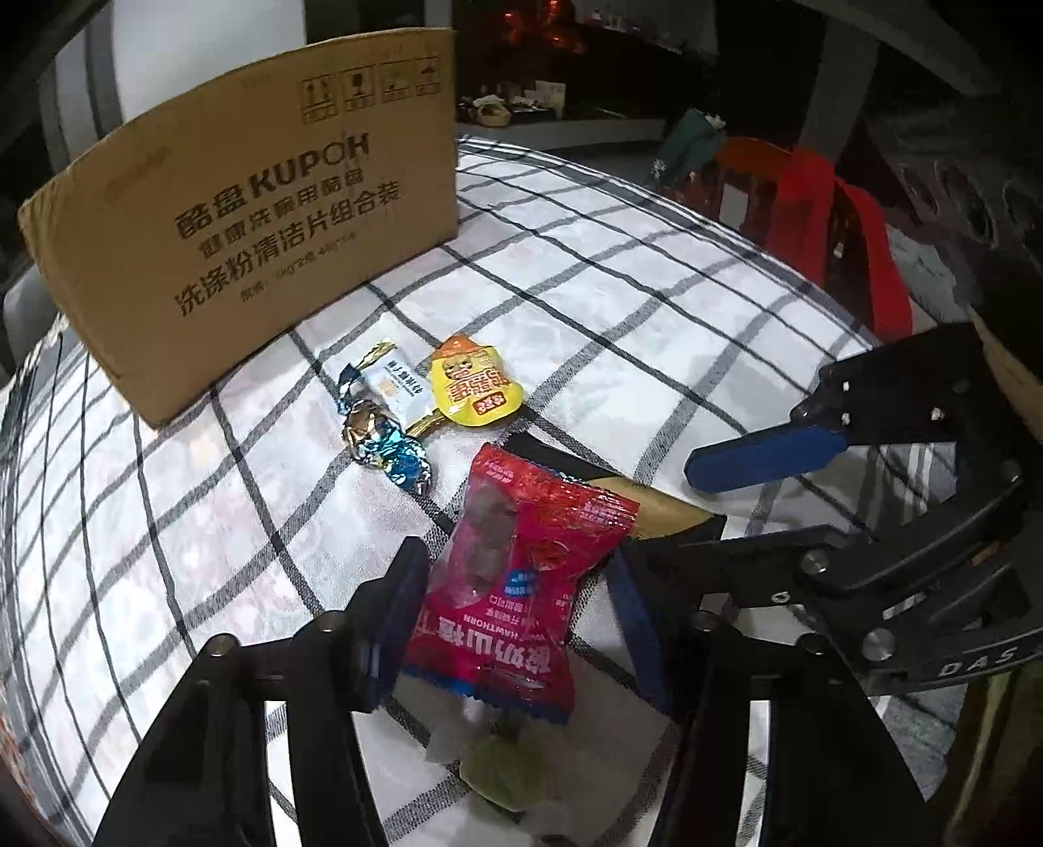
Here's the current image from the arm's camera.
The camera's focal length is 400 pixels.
Q: If a robot cleared objects in order of distance from the camera, nearest first, would the yellow snack be cleared before the red hawthorn snack packet @ (x=490, y=631)?
A: no
Q: Suppose a cable pulls the yellow snack and the red hawthorn snack packet @ (x=490, y=631) toward the lens at the same speed. Does the red hawthorn snack packet @ (x=490, y=631) arrive first?
A: yes
Q: Ranked by vertical place in the image, with rank 1 nearest the top edge, which of the yellow snack or the red hawthorn snack packet @ (x=490, y=631) has the lower-numbered rank?
A: the yellow snack
Q: Rotating the image by a half turn, which half holds the brown cardboard box @ (x=248, y=201), left or right?
A: right
Q: From the viewpoint of someone looking back toward the camera, is the brown cardboard box @ (x=248, y=201) on their right or left?
A: right
